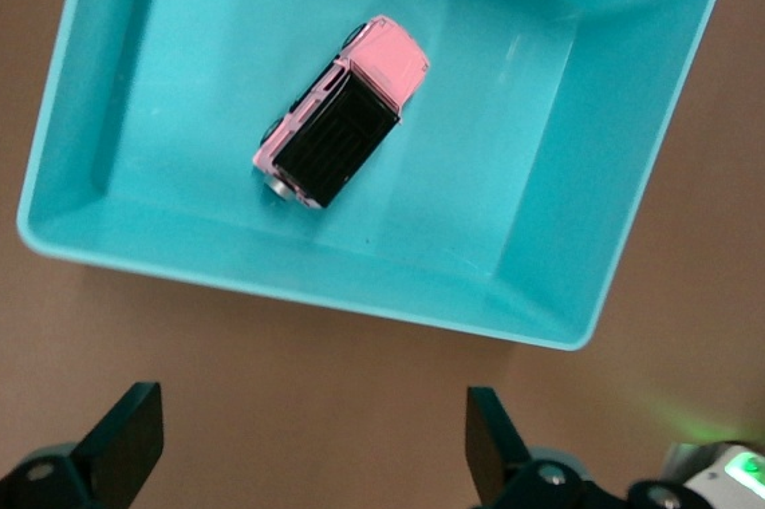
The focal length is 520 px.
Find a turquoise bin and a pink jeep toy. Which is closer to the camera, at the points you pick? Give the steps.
Turquoise bin: at (83, 83), depth: about 24.1 cm
Pink jeep toy: at (340, 113), depth: about 30.9 cm
Comparison: 24.1 < 30.9
Closer: turquoise bin
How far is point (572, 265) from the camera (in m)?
0.359
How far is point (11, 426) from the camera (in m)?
0.327
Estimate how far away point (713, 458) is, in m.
0.542
